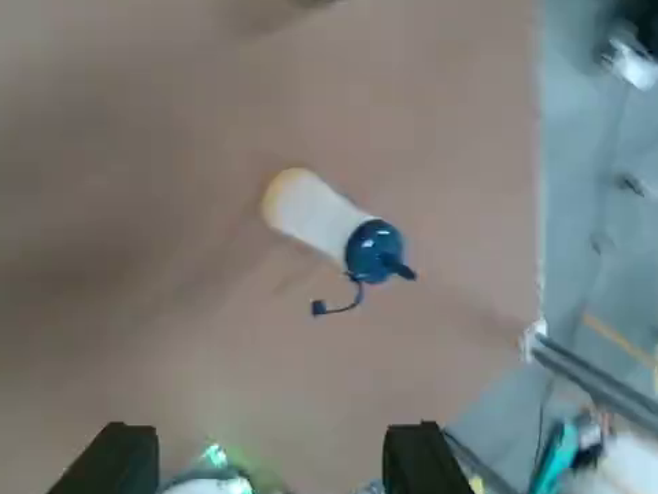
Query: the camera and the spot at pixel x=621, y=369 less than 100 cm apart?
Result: nope
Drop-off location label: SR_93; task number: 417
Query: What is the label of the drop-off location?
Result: The drop-off location label is SR_93.
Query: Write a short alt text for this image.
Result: Blurry view from above of a squeeze bottle lying on a brown tabletop.
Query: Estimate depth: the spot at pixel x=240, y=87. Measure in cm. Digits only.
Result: 49.5
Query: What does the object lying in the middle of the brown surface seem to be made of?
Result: Plastic
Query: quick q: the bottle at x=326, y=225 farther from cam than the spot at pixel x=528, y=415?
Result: nope
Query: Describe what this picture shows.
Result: A white squeeze bottle with a blue cap lies on its side on a brown surface, with dark gripper fingers at the bottom edge and a cluttered grey area to the right.
